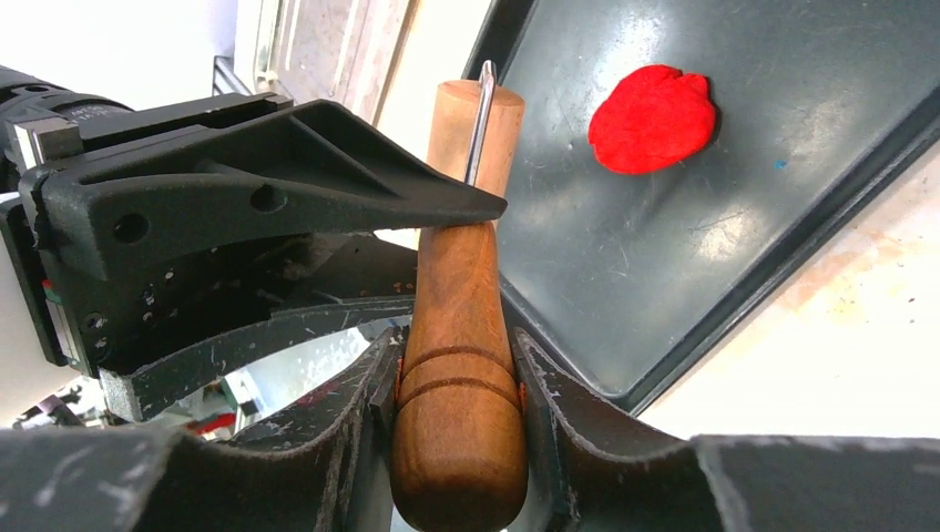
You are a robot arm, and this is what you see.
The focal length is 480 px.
Does moving the wooden rolling pin to where the red dough is mean moving it farther from the camera or closer to the camera?
Farther.
Hey, is the black tray located at column 644, row 259 at most 100 mm away from the gripper's fingertips if you measure in a straight line?
No.
When the black tray located at column 644, row 259 is moved to the wooden rolling pin, does it go right or left in the photo?
Left.
Please indicate whether the robot's gripper is to the left or right of the red dough in the image.
Left.
With the black tray located at column 644, row 259 as the fixed target, is the red dough moved down or up in the image?
Down.
